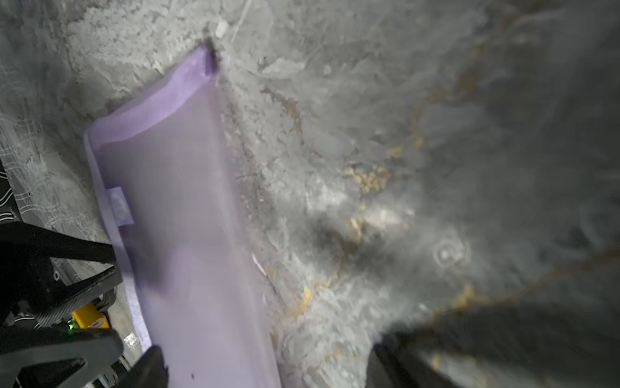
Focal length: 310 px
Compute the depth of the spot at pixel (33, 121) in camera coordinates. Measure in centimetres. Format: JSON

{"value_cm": 24.7}

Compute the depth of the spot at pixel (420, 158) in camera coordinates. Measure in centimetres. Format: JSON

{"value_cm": 7.4}

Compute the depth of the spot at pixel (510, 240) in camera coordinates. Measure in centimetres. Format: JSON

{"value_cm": 7.0}

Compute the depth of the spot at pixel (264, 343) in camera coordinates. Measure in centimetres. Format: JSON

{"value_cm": 13.7}

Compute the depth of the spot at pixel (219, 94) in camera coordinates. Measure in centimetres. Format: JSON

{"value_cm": 10.4}

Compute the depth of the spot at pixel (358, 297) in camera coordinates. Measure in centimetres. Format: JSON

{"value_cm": 9.8}

